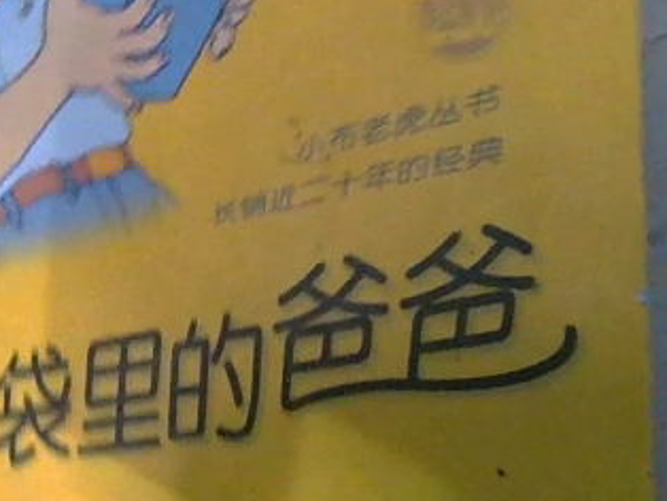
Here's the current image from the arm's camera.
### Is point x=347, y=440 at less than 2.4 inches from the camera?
No.

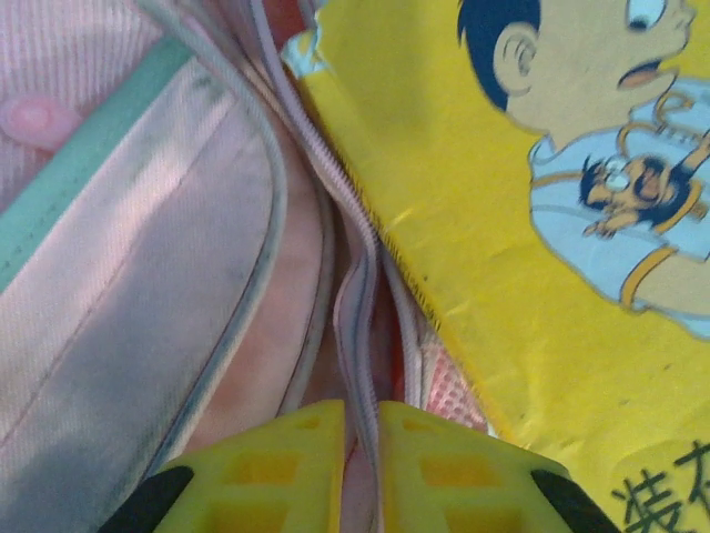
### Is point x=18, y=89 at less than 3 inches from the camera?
No.

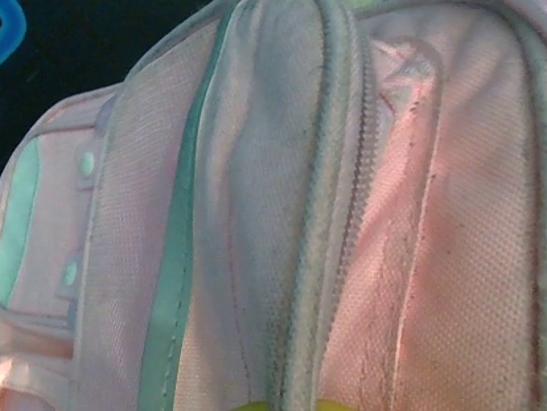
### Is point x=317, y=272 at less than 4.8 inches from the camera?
Yes.

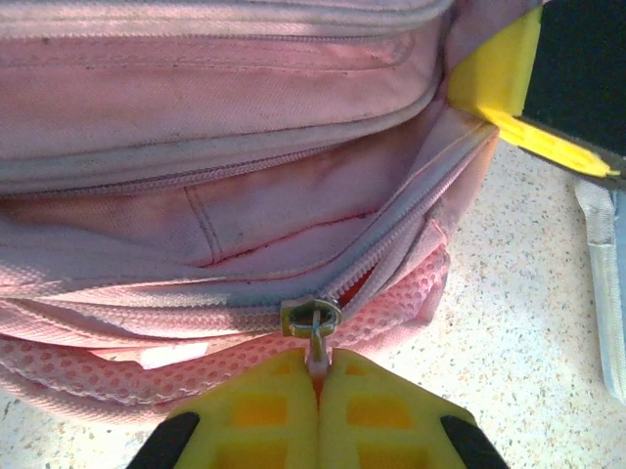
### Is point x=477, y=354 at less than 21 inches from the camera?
Yes.

